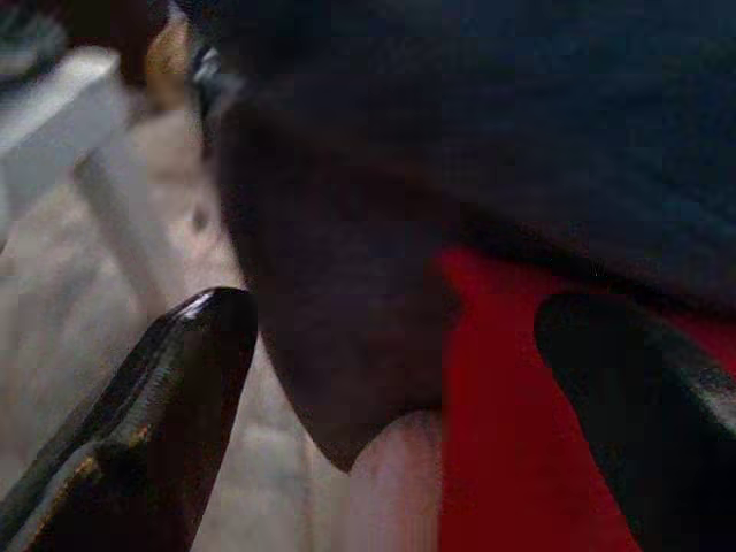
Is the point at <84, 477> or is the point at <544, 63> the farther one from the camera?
the point at <544, 63>

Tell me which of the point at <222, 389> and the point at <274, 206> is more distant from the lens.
the point at <274, 206>

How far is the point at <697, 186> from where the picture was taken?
roughly 85 mm

